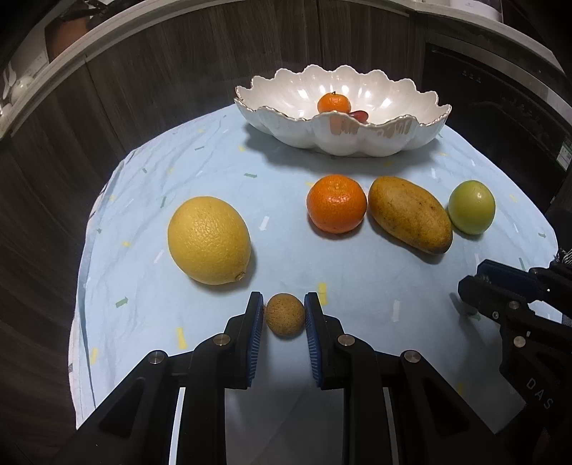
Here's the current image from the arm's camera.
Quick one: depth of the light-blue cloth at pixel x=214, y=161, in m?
0.245 metres.
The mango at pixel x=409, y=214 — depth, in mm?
132 millimetres.
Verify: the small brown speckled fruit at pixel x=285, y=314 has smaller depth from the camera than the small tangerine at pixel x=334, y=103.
Yes.
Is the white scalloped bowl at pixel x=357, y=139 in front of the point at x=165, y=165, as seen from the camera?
Yes.
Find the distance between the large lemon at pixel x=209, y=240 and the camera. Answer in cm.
11.7 centimetres.
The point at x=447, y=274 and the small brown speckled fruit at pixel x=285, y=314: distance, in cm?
12.3 centimetres.
